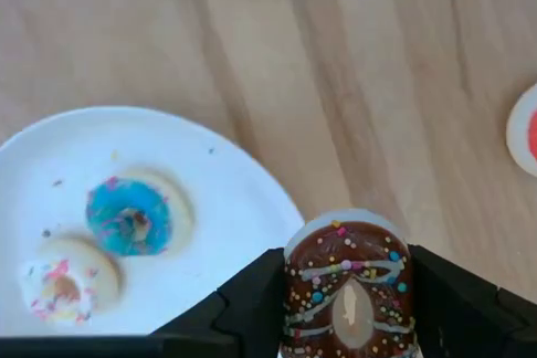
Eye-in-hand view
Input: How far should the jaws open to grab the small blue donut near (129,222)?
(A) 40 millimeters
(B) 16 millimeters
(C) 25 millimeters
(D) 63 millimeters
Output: A
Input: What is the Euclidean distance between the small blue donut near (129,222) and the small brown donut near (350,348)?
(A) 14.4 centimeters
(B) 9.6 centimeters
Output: A
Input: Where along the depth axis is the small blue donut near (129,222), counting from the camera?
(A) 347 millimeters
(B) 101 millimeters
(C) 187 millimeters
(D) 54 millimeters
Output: C
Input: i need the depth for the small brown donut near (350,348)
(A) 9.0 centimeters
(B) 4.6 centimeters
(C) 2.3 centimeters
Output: A
